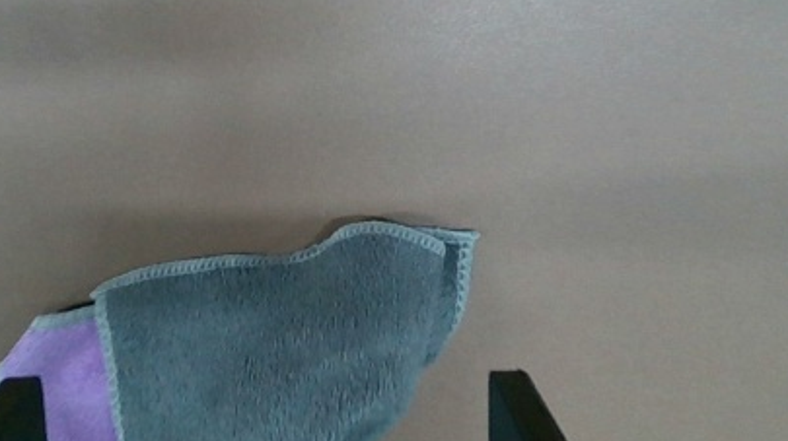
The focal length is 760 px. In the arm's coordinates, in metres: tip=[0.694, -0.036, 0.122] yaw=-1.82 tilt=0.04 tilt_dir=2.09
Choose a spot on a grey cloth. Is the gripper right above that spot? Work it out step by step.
Grey cloth: at (261, 370)
Where the gripper would land: (298, 217)
Offset right in the picture ≈ -0.011 m
Offset up in the picture ≈ -0.042 m
Picture right, in the arm's axes = (cos(yaw), sin(yaw)) = (cos(-1.82), sin(-1.82)) = (-0.247, -0.969)
Picture up, in the arm's axes = (-sin(yaw), cos(yaw)) = (0.969, -0.247)
Move = offset right × picture right + offset up × picture up = -0.011 × (-0.247, -0.969) + (-0.042) × (0.969, -0.247) = (-0.038, 0.021) m
New position = tip + move = (0.694, -0.036) + (-0.038, 0.021) = (0.656, -0.015) m
Distance to move = √((-0.038)² + 0.021²) = 0.043 m
Lined up (within 0.02 m)? 0.043 ≥ 0.02, so no
